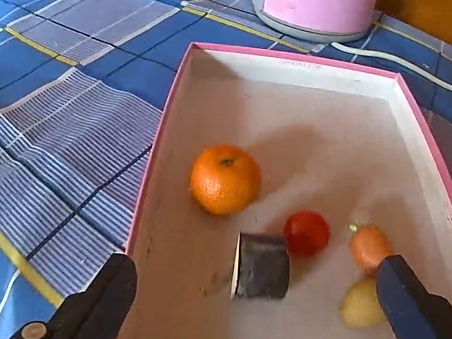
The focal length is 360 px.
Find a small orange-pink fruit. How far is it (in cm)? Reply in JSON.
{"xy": [368, 247], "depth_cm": 18.3}
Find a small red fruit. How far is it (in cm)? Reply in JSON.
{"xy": [306, 232], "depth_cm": 18.3}
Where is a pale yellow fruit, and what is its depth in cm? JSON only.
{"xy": [363, 303], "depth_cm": 15.7}
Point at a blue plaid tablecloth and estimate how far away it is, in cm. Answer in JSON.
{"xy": [26, 79], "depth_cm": 27.8}
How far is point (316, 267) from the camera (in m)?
0.190
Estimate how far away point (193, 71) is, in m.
0.284
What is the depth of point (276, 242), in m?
0.164
